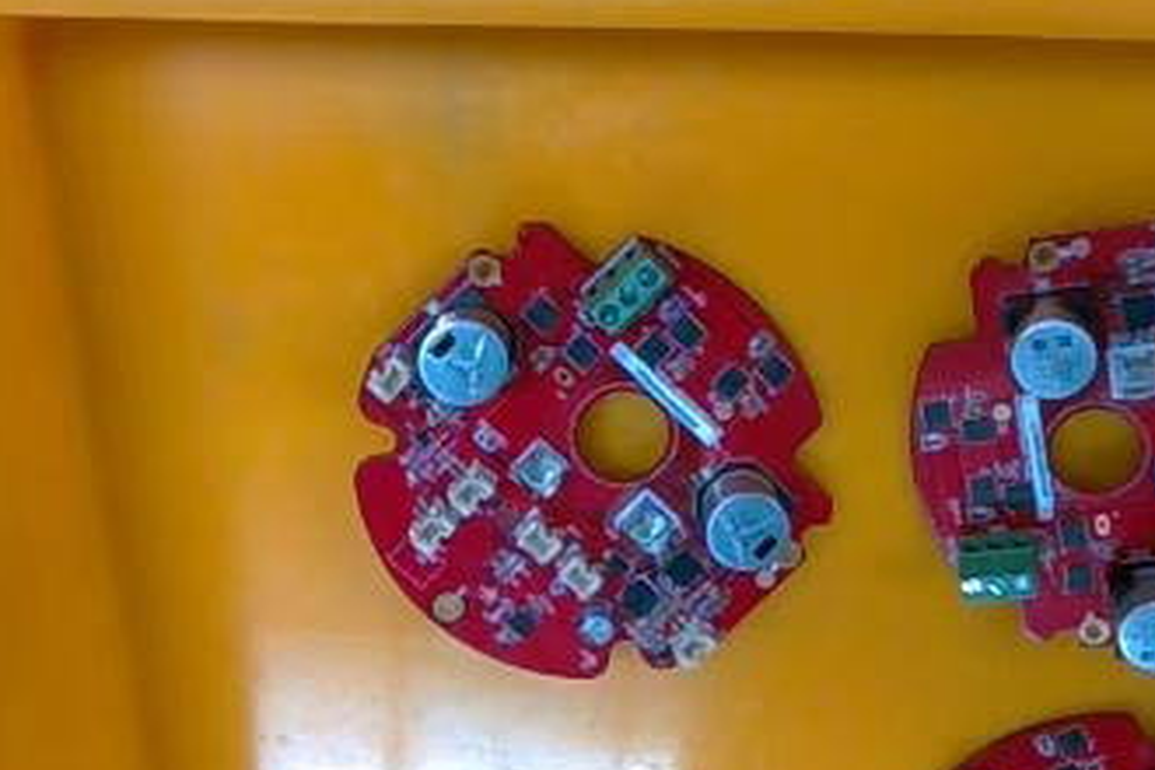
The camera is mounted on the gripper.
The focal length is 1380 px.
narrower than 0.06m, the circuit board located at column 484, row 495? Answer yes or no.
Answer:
No
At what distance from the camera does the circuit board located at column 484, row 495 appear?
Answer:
0.273m, roughly.
